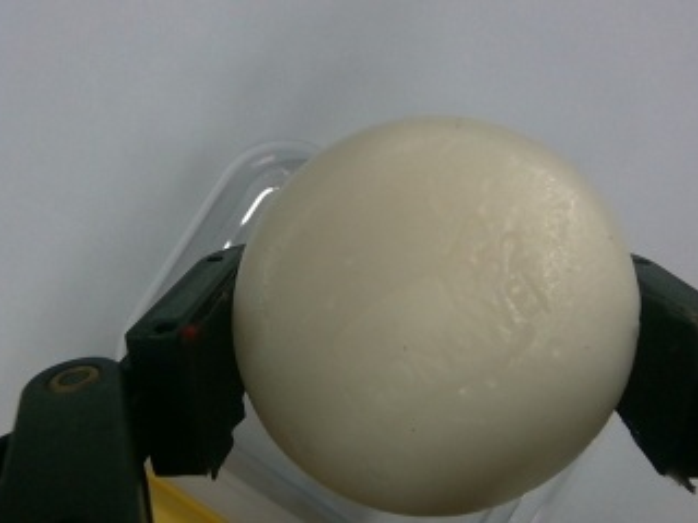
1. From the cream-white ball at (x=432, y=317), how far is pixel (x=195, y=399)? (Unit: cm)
3.7
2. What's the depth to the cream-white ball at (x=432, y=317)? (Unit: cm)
6.7
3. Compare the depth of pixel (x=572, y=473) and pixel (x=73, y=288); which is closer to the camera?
pixel (x=572, y=473)
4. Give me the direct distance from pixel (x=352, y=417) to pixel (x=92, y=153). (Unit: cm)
14.7
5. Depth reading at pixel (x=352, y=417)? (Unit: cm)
6.9
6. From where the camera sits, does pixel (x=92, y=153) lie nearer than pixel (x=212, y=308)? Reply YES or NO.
NO
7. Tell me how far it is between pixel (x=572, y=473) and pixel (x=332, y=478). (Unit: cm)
11.1
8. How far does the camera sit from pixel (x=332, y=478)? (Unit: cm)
7.2
